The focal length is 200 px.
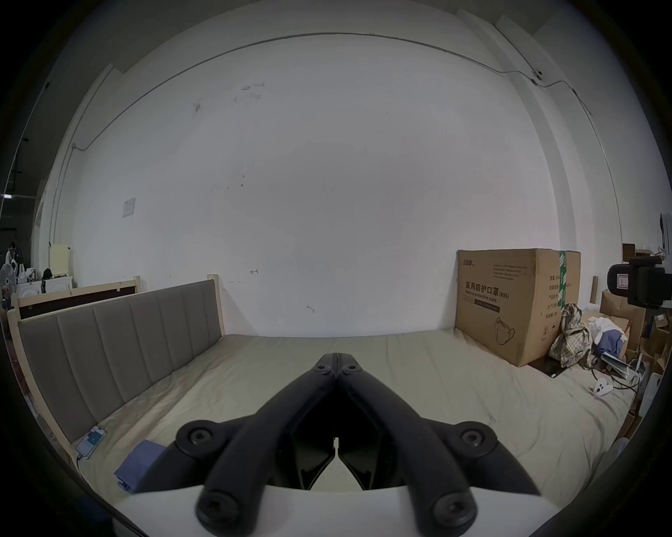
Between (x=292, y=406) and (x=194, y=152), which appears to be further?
(x=194, y=152)

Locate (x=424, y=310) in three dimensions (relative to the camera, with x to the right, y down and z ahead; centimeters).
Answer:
(53.9, 25.5, 112.1)

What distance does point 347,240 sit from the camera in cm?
110.0

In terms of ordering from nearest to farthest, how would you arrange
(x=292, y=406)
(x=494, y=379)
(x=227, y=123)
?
1. (x=292, y=406)
2. (x=494, y=379)
3. (x=227, y=123)

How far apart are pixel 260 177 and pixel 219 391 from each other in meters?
1.14

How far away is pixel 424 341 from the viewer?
0.97 meters

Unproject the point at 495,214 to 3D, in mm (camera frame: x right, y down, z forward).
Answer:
(1114, -388, 1070)

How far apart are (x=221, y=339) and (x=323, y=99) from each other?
5.629 feet

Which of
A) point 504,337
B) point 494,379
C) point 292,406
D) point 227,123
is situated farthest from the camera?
point 227,123

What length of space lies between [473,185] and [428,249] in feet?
1.94

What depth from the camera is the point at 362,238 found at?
109.9 cm

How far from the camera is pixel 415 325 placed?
112.5 centimetres

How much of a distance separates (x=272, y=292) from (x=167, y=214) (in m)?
1.02

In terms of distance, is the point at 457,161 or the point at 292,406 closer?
the point at 292,406

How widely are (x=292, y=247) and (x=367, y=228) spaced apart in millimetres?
438

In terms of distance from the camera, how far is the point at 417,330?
112.7cm

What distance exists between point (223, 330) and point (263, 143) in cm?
124.0

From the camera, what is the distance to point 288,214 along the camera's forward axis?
43.03 inches

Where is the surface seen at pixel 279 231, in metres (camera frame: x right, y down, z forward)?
(-0.326, -0.217, 1.099)

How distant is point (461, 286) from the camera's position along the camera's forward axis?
1072 millimetres

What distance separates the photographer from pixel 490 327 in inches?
30.36

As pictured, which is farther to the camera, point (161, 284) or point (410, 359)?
point (161, 284)

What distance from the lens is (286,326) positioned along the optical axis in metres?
1.13
